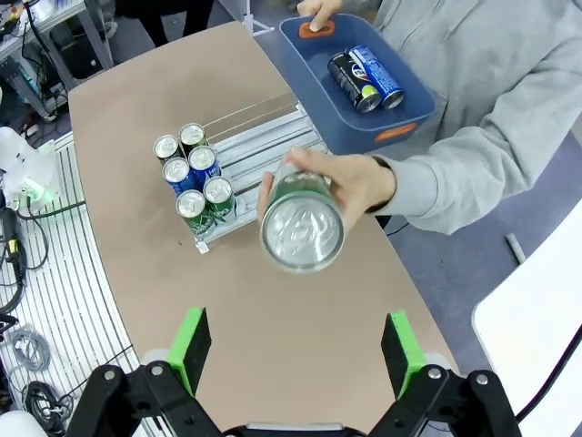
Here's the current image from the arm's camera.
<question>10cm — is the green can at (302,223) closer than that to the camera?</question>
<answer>no</answer>
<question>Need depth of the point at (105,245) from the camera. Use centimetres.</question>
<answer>about 66.3cm</answer>
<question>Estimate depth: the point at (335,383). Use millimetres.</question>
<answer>about 607mm</answer>
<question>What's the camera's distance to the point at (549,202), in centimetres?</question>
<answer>about 181.9cm</answer>
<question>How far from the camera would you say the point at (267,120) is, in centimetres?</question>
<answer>about 78.4cm</answer>
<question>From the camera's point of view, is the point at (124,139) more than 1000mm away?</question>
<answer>no</answer>
